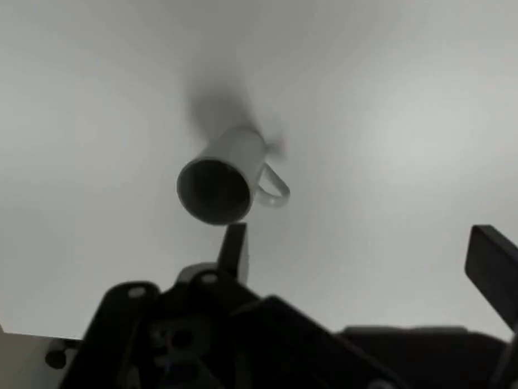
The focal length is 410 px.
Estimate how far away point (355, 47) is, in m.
0.48
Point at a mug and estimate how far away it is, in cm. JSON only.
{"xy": [220, 189], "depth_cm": 52.2}
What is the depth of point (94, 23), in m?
0.51
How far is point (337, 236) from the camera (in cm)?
60.3
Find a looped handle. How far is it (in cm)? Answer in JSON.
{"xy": [272, 200], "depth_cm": 55.3}
